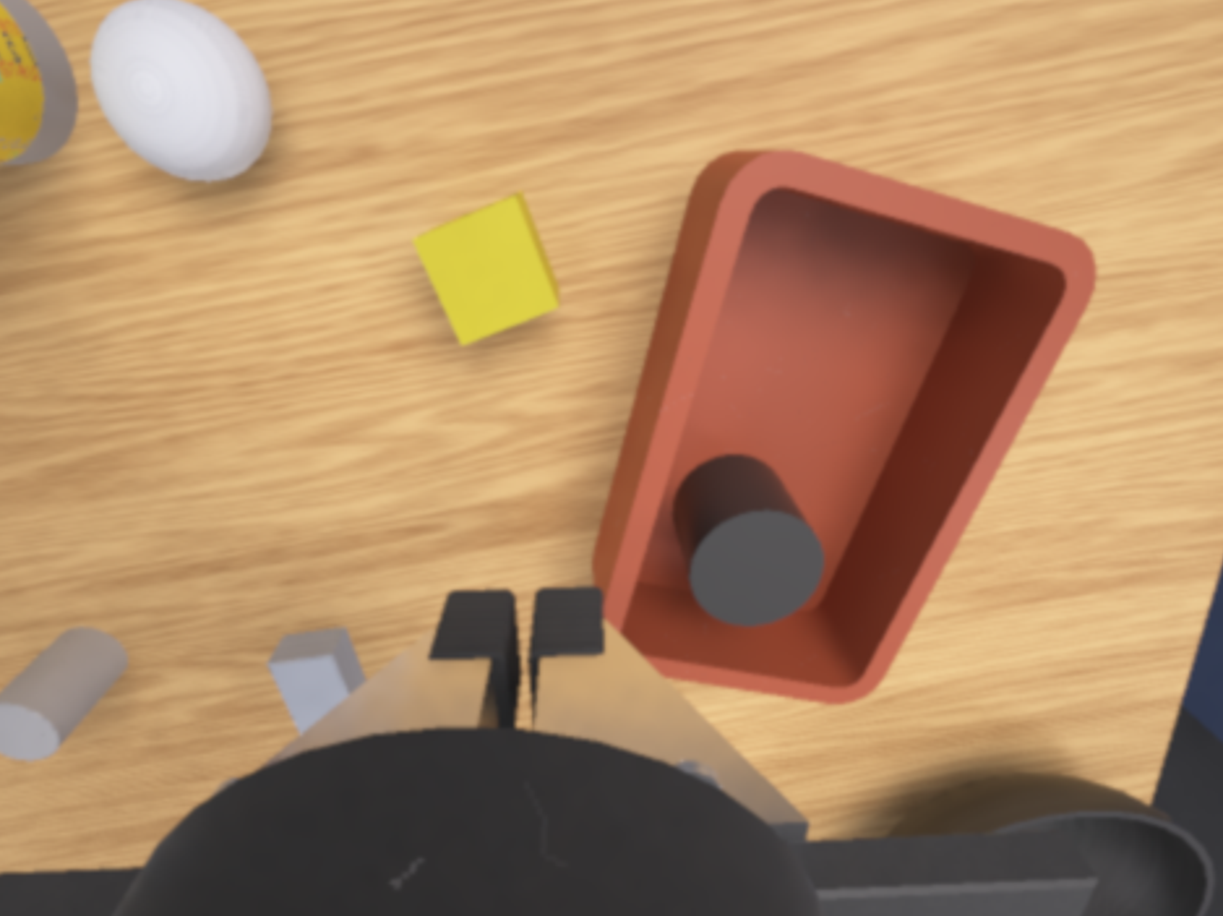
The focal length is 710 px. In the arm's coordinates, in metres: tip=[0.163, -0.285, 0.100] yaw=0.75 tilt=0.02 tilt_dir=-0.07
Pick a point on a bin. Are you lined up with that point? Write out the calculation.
Bin: pixel (833, 403)
Where the gripper would land: (551, 364)
Gap right in the picture ≈ 0.099 m
Gap up in the picture ≈ -0.014 m
Picture right, in the arm's axes = (cos(yaw), sin(yaw)) = (cos(0.75), sin(0.75)) = (0.732, 0.682)
Picture up, in the arm's axes = (-sin(yaw), cos(yaw)) = (-0.682, 0.732)
Move = gap right × picture right + gap up × picture up = 0.099 × (0.732, 0.682) + (-0.014) × (-0.682, 0.732) = (0.082, 0.057) m
New position = tip + move = (0.163, -0.285) + (0.082, 0.057) = (0.245, -0.228) m
Length of the move = √(0.082² + 0.057²) = 0.100 m
Lined up (within 0.02 m)? 0.100 ≥ 0.02, so no
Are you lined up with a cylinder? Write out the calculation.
Cylinder: pixel (744, 541)
Where the gripper would land: (551, 364)
Gap right in the picture ≈ 0.060 m
Gap up in the picture ≈ -0.043 m
Picture right, in the arm's axes = (cos(yaw), sin(yaw)) = (cos(0.75), sin(0.75)) = (0.732, 0.682)
Picture up, in the arm's axes = (-sin(yaw), cos(yaw)) = (-0.682, 0.732)
Move = gap right × picture right + gap up × picture up = 0.060 × (0.732, 0.682) + (-0.043) × (-0.682, 0.732) = (0.073, 0.009) m
New position = tip + move = (0.163, -0.285) + (0.073, 0.009) = (0.236, -0.276) m
Length of the move = √(0.073² + 0.009²) = 0.074 m
Lined up (within 0.02 m)? 0.074 ≥ 0.02, so no
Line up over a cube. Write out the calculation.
Cube: pixel (488, 267)
Where the gripper would land: (551, 364)
Gap right in the picture ≈ -0.015 m
Gap up in the picture ≈ 0.036 m
Picture right, in the arm's axes = (cos(yaw), sin(yaw)) = (cos(0.75), sin(0.75)) = (0.732, 0.682)
Picture up, in the arm's axes = (-sin(yaw), cos(yaw)) = (-0.682, 0.732)
Move = gap right × picture right + gap up × picture up = -0.015 × (0.732, 0.682) + 0.036 × (-0.682, 0.732) = (-0.036, 0.016) m
New position = tip + move = (0.163, -0.285) + (-0.036, 0.016) = (0.127, -0.269) m
Length of the move = √((-0.036)² + 0.016²) = 0.039 m
Lined up before the move (within 0.02 m)? 0.039 ≥ 0.02, so no
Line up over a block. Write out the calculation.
Block: pixel (314, 671)
Where the gripper would land: (551, 364)
Gap right in the picture ≈ -0.097 m
Gap up in the picture ≈ -0.112 m
Picture right, in the arm's axes = (cos(yaw), sin(yaw)) = (cos(0.75), sin(0.75)) = (0.732, 0.682)
Picture up, in the arm's axes = (-sin(yaw), cos(yaw)) = (-0.682, 0.732)
Move = gap right × picture right + gap up × picture up = -0.097 × (0.732, 0.682) + (-0.112) × (-0.682, 0.732) = (0.005, -0.148) m
New position = tip + move = (0.163, -0.285) + (0.005, -0.148) = (0.168, -0.433) m
Length of the move = √(0.005² + (-0.148)²) = 0.148 m
Lined up before the move (within 0.02 m)? 0.148 ≥ 0.02, so no
